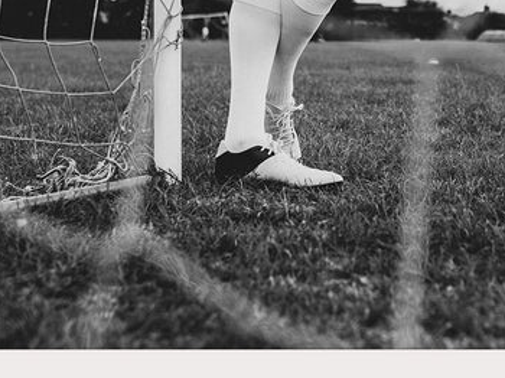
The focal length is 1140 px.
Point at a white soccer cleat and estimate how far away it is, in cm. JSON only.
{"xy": [269, 168], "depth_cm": 258.9}
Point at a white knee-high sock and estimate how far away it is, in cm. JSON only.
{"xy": [251, 61], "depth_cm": 264.7}
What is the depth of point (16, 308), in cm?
208.3
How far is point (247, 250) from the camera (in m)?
2.223
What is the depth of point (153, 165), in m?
2.632
